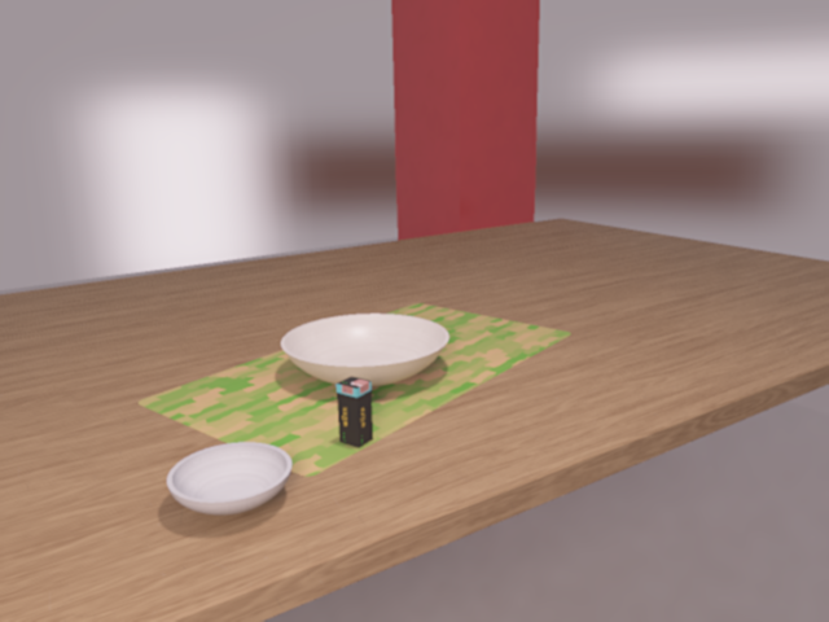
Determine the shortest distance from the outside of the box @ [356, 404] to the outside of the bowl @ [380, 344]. 7 cm.
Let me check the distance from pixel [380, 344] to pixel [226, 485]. 34 cm.
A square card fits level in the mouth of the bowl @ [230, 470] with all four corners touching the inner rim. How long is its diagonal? 9 cm.
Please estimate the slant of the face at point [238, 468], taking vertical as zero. 52°.
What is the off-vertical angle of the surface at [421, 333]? 38°.
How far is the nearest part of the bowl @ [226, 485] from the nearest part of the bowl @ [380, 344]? 15 cm.
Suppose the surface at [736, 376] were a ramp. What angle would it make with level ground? 0°.
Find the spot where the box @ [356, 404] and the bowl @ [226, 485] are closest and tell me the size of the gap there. 7 cm.
